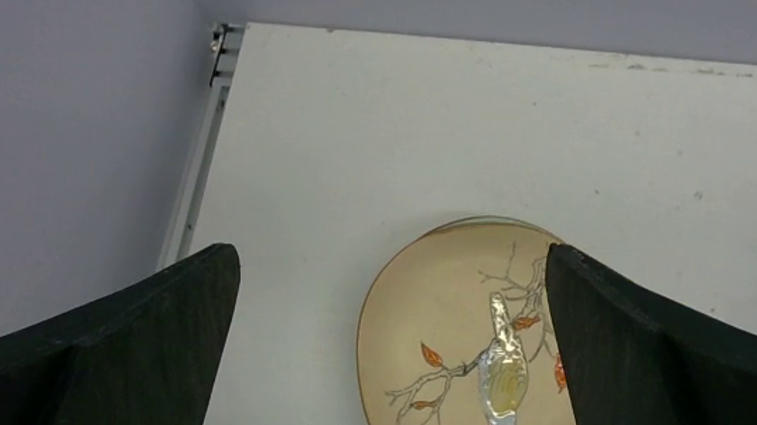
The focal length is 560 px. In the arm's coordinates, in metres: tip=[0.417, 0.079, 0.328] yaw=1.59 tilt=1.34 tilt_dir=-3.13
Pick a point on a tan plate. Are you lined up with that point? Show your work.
Tan plate: at (425, 330)
Going straight down, the gripper lands at: (395, 386)
Error right in the image ≈ 0.022 m
Error up in the image ≈ 0.040 m
Image right, in the arm's axes = (cos(yaw), sin(yaw)) = (cos(1.59), sin(1.59)) = (-0.019, 1.000)
Image up, in the arm's axes = (-sin(yaw), cos(yaw)) = (-1.000, -0.019)
Move = error right · image right + error up · image up = 0.022 · (-0.019, 1.000) + 0.040 · (-1.000, -0.019) = (-0.040, 0.021) m
Target = tip + move = (0.417, 0.079) + (-0.040, 0.021) = (0.377, 0.100) m
Length of the move = √((-0.040)² + 0.021²) = 0.045 m
Lined up (within 0.02 m)? 0.045 ≥ 0.02, so no
